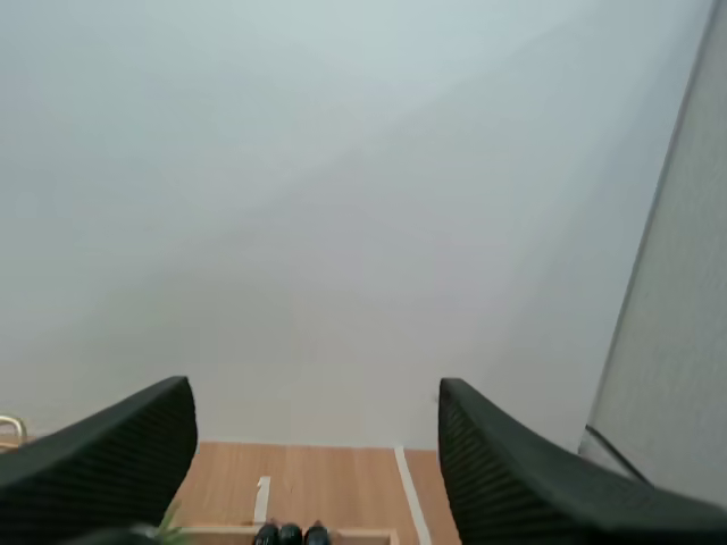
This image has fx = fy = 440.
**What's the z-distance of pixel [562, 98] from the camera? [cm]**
Approximately 46.5 cm

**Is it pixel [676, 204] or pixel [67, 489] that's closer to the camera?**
Pixel [67, 489]

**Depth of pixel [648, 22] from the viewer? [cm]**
Approximately 45.4 cm

